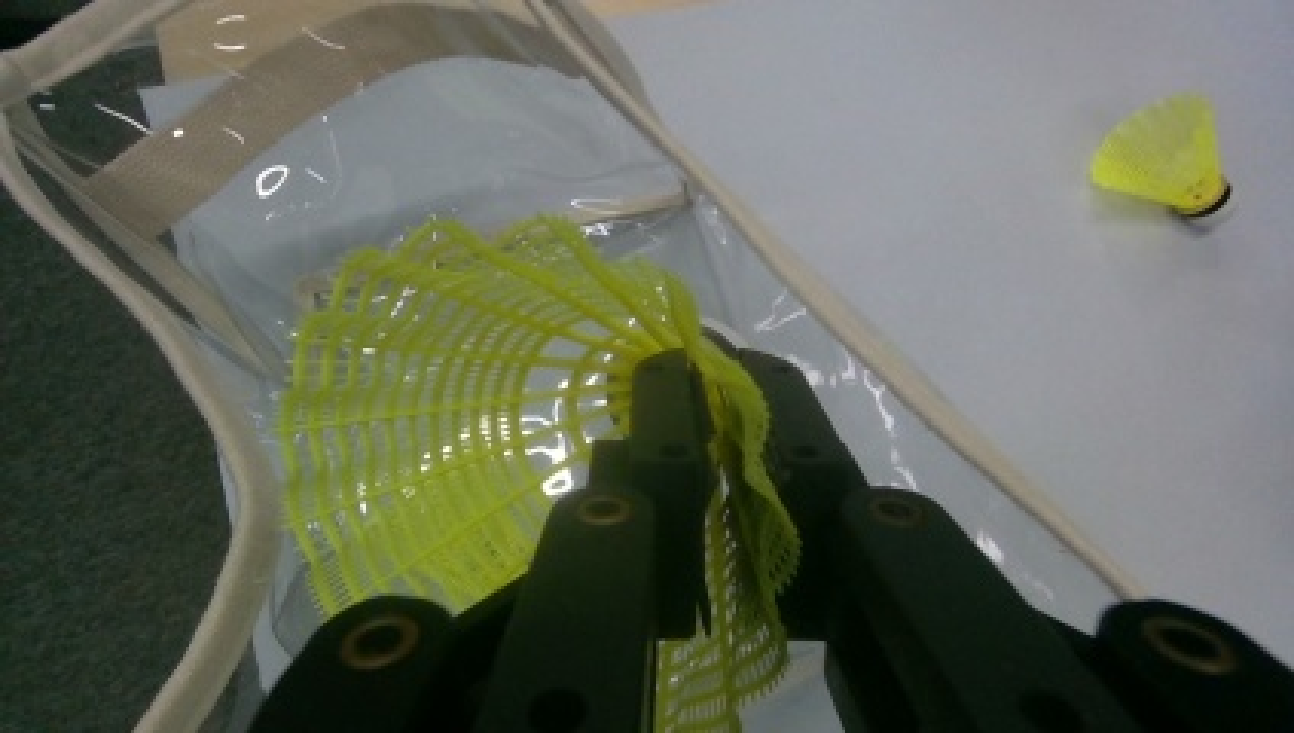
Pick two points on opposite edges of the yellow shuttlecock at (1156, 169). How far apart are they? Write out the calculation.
Real size ≈ 6.1 cm
Opposite edges: (1144, 108), (1164, 204)
Size in the image = √((1164 - 1144)² + (204 - 108)²) = 98 px
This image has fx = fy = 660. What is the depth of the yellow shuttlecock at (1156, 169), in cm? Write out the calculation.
Depth = focal length × real size / size in the image = 660 × 6.1 / 98 = 41.1 cm
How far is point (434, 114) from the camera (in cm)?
34.5
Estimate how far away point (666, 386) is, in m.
0.103
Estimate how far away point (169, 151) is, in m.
0.212
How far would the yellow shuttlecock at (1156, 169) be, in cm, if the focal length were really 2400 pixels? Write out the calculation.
Depth = focal length × real size / size in the image = 2400 × 6.1 / 98 = 149.4 cm
